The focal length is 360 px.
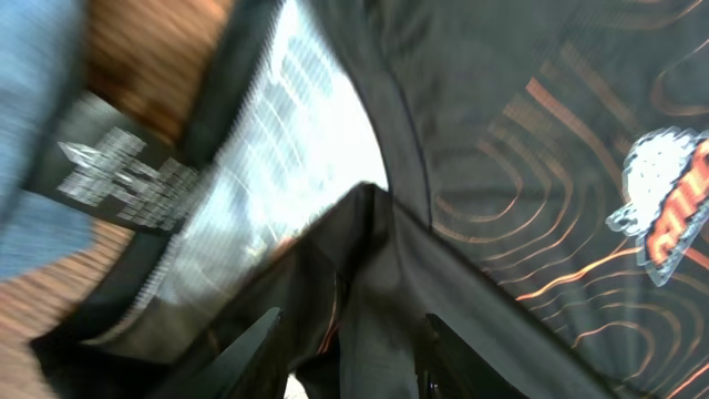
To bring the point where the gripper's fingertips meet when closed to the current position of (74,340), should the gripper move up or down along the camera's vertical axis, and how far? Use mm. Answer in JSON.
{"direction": "down", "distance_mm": 20}

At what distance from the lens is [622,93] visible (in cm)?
16.6

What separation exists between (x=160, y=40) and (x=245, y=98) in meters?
0.036

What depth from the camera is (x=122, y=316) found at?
13.9 centimetres

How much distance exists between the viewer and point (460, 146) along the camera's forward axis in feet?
0.509

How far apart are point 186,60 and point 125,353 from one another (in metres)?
0.116

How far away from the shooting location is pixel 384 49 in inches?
5.71

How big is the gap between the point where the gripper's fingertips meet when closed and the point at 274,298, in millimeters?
61

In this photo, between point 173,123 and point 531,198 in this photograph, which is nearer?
point 173,123

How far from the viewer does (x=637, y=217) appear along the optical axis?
0.575 feet

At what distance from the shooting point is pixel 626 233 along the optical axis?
0.574 ft

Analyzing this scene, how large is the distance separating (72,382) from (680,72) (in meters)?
0.295

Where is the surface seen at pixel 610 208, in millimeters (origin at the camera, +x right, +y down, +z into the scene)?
(123, 4, 172)

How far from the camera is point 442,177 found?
15.5cm

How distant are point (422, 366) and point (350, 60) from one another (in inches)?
4.43

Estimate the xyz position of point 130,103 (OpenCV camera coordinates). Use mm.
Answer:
(-83, -36, 131)

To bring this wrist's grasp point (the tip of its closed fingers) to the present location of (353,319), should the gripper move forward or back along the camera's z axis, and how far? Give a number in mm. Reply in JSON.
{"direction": "forward", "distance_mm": 62}

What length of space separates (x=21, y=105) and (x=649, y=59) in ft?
0.771

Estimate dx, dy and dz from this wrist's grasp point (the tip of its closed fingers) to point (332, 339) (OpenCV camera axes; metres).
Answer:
(-0.009, 0.026, 0.060)

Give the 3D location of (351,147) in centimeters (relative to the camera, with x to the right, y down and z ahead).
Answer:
(-0.2, -2.1, 14.7)

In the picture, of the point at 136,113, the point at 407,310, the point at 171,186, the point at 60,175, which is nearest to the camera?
the point at 60,175

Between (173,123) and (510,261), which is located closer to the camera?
(173,123)

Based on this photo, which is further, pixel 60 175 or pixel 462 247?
pixel 462 247

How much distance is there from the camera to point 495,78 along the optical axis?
155mm

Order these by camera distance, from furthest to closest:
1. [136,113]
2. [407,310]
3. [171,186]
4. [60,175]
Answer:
1. [407,310]
2. [136,113]
3. [171,186]
4. [60,175]

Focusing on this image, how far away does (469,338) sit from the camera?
6.48 inches

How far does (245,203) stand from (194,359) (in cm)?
6.5
